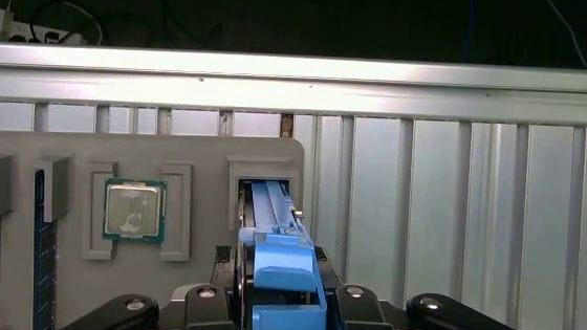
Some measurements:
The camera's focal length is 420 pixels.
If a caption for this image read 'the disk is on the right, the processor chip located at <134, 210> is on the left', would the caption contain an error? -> No
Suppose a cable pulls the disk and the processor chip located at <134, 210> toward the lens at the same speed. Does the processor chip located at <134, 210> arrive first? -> No
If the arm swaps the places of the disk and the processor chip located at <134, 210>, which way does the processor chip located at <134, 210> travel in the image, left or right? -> Right
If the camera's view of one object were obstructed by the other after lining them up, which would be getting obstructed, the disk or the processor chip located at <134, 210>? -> The processor chip
